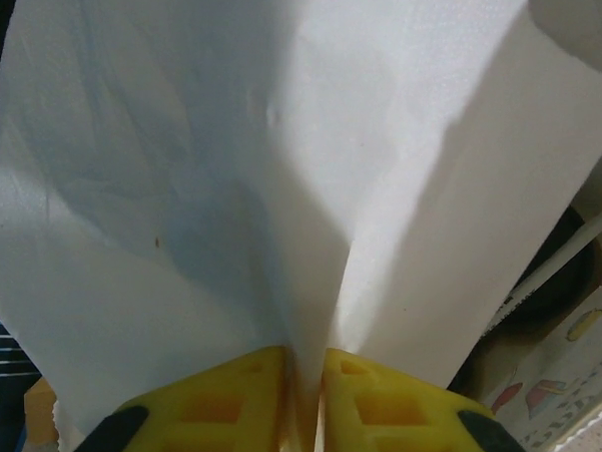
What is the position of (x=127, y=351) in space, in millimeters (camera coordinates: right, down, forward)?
(-61, 44, 136)

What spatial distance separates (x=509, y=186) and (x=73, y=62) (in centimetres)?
14.7

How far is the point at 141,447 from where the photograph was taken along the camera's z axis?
5.4 cm

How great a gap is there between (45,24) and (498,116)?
14.4cm

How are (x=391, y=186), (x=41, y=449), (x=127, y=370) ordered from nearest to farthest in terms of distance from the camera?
(x=391, y=186), (x=127, y=370), (x=41, y=449)

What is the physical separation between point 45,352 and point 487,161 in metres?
0.170

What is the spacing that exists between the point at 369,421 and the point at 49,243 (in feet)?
0.416

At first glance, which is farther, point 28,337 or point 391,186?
point 28,337

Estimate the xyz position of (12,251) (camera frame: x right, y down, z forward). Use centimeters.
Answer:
(-10.7, 0.9, 14.2)

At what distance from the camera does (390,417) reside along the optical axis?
0.235 ft

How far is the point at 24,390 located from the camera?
1.855ft

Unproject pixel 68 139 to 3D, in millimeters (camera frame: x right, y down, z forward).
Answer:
(-79, -29, 131)

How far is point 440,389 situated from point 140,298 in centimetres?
10.2

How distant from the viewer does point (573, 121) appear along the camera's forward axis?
119mm

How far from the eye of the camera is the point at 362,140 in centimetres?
10.9

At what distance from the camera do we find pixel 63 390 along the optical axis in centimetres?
14.6

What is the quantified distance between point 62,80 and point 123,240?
0.057m

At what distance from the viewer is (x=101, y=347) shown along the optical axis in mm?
139

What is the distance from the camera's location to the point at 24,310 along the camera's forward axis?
0.145 m

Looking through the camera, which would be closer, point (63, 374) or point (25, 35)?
point (25, 35)

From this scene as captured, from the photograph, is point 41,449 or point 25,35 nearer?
point 25,35

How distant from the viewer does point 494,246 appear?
0.430 feet

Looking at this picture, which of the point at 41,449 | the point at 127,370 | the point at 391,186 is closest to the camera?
the point at 391,186
